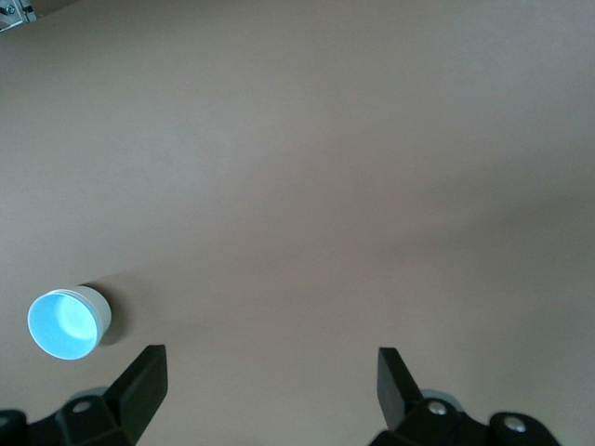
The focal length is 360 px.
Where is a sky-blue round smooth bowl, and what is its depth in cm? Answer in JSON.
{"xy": [65, 325], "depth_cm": 62.8}
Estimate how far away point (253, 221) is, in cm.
57.7
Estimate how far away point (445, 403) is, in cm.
10.5
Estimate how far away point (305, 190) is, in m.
0.556
